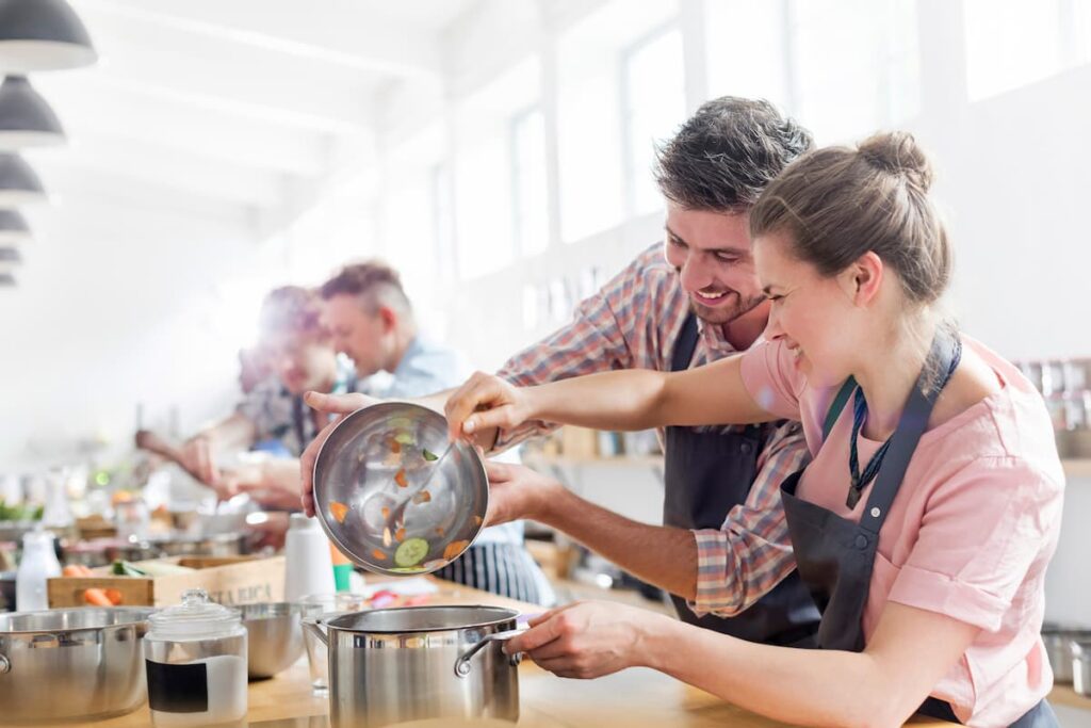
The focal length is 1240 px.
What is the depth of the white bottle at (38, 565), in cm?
242.6
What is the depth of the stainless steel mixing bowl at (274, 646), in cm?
184.9
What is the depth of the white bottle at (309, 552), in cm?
226.8
